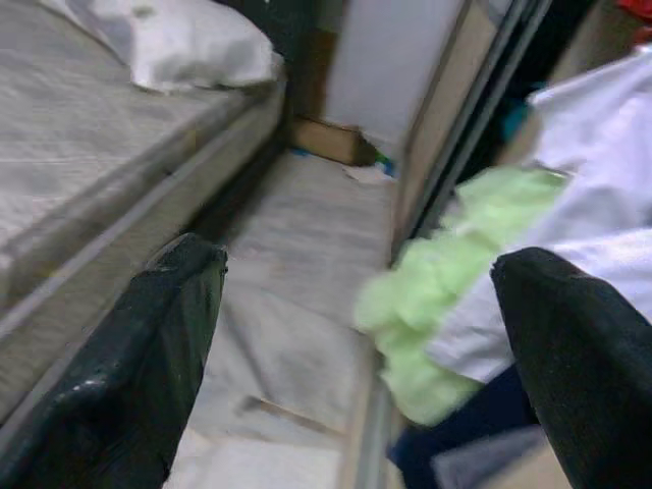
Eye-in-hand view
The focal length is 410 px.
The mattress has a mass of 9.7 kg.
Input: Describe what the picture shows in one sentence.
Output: A blurry view between two black gripper fingers of a narrow strip of floor, with a mattress and pillow on the left and an open closet-like space spilling fabric on the right.
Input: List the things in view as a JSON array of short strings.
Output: ["mattress", "pillow", "pale green fabric", "white fabric", "dark blue fabric", "brown box-like object", "sliding door or panel", "floor", "wall", "black gripper fingers"]
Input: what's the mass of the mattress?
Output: The mattress has a mass of 9.7 kg.
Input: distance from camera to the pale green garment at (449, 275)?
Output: Around 618mm.
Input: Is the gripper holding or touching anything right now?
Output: No, the gripper's jaws are open with nothing held between them.
